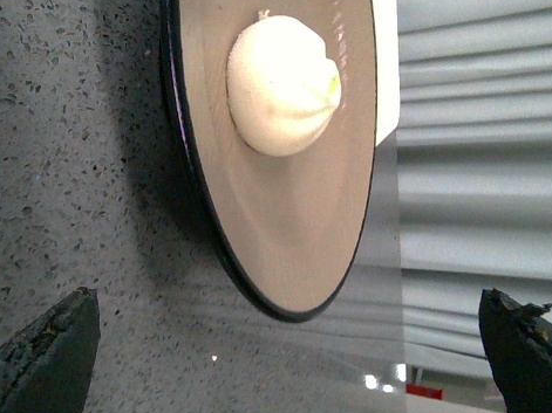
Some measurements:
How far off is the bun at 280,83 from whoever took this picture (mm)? Roughly 174 mm
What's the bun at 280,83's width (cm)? Roughly 4.8 cm
